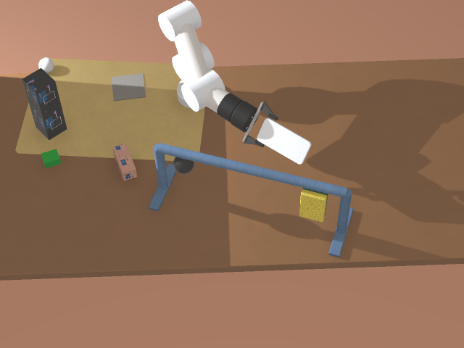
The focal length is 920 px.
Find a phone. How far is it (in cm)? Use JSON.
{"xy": [283, 141], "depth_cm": 246.7}
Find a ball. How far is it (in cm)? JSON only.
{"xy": [46, 64], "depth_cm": 282.3}
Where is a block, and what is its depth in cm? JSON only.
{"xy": [51, 158], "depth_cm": 262.3}
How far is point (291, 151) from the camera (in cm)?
246.4
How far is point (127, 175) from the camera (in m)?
2.585
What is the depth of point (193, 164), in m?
2.445
